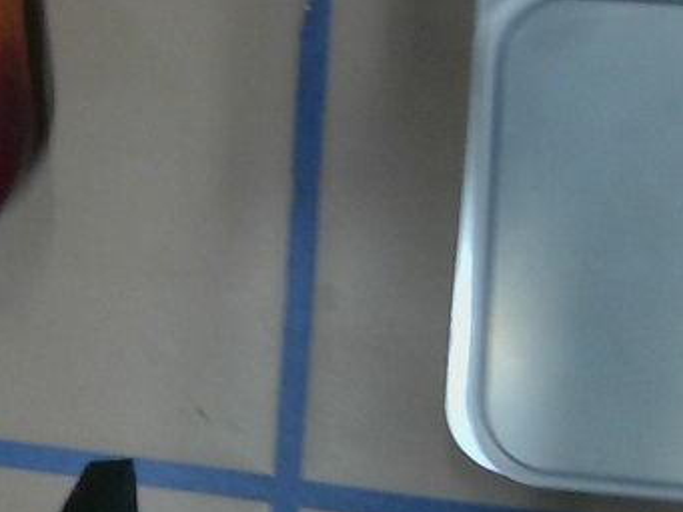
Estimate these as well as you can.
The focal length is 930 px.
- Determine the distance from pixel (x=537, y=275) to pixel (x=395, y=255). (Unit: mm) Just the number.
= 46
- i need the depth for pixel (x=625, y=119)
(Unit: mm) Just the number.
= 278
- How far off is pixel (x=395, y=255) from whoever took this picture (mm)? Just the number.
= 302
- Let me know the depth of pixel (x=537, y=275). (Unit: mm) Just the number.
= 290
